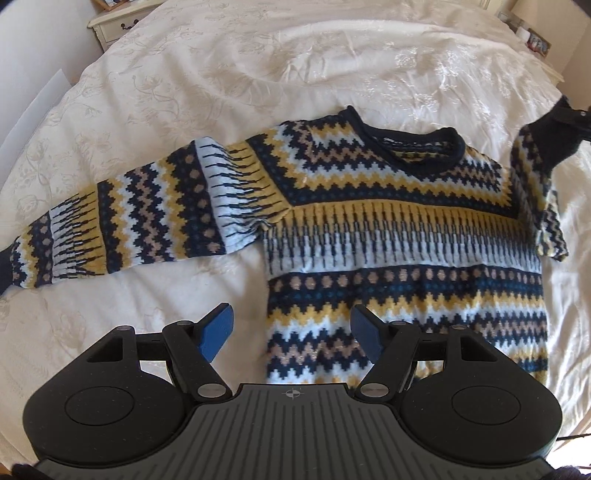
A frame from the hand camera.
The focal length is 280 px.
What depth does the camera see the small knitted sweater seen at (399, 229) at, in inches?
11.7
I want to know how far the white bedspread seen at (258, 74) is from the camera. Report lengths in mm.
399
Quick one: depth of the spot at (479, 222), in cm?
30.8
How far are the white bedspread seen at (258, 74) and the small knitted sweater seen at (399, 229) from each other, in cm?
34.2
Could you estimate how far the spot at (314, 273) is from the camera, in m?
0.270
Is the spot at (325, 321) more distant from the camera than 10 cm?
Yep
